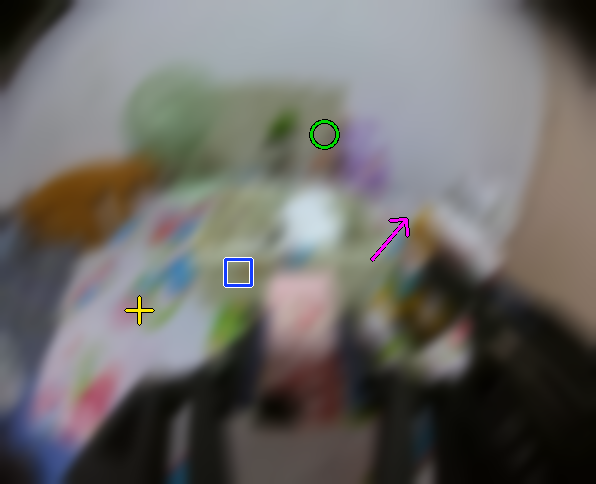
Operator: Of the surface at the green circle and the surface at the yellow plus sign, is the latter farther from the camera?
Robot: Nope
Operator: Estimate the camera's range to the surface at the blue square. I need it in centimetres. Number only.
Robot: 20.5
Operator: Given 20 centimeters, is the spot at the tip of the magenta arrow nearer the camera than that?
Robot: Nope
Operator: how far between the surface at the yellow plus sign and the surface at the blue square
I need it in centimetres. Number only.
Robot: 17.0
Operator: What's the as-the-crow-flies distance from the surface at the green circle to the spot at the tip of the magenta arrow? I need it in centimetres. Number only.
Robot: 35.3
